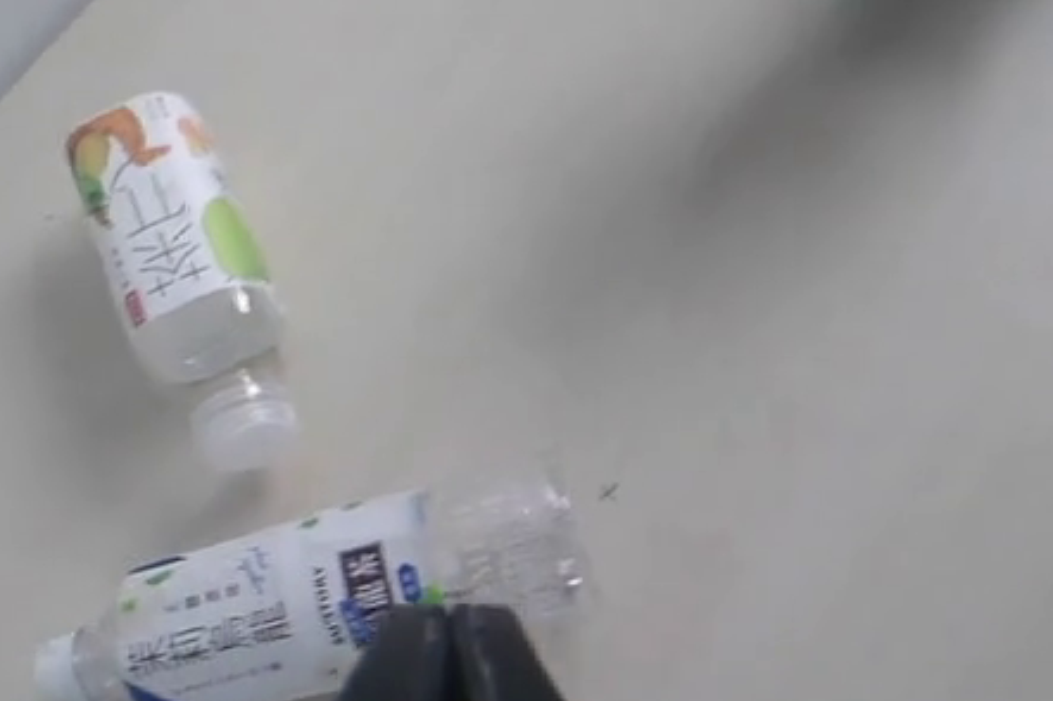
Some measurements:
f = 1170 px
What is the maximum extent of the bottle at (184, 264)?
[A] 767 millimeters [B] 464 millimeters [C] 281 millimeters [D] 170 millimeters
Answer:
[D] 170 millimeters
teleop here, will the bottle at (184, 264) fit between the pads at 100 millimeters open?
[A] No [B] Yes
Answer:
[B] Yes
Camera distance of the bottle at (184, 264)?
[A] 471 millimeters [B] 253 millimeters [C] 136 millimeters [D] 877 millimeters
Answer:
[A] 471 millimeters
